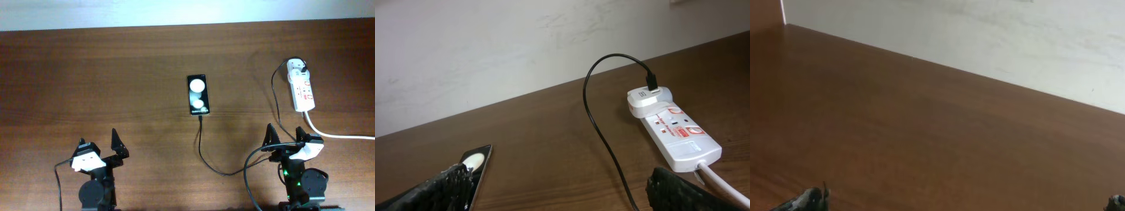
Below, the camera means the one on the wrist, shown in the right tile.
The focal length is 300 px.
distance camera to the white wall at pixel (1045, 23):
54 cm
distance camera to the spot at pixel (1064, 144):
45 cm
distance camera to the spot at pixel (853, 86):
52 cm
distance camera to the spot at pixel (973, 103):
52 cm
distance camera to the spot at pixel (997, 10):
56 cm
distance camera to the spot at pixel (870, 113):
46 cm
